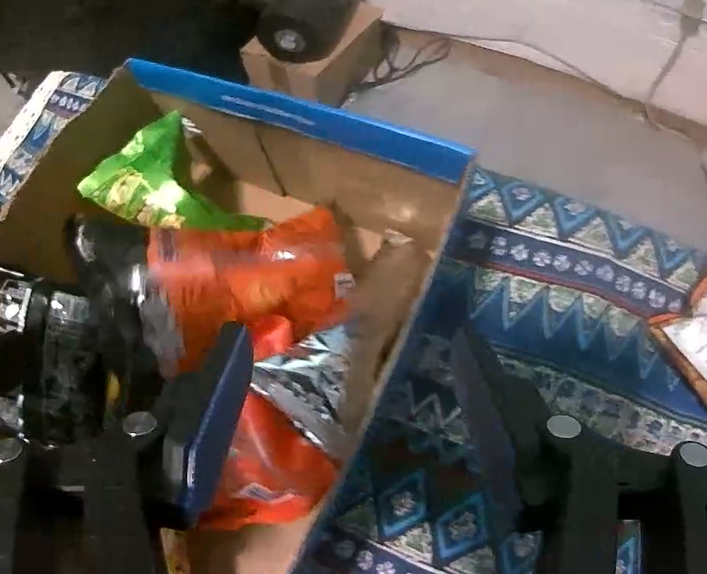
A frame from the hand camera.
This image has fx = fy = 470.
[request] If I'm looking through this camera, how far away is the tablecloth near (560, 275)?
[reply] Approx. 26.5cm
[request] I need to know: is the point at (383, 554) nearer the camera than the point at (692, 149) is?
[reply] Yes
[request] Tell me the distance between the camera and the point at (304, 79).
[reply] Approx. 72.5cm
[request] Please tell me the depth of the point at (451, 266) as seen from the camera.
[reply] Approx. 28.9cm
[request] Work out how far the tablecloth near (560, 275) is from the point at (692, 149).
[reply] Approx. 70.2cm
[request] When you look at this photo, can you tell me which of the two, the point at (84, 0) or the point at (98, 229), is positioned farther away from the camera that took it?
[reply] The point at (84, 0)
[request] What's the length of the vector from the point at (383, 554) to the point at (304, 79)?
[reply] Approx. 70.5cm
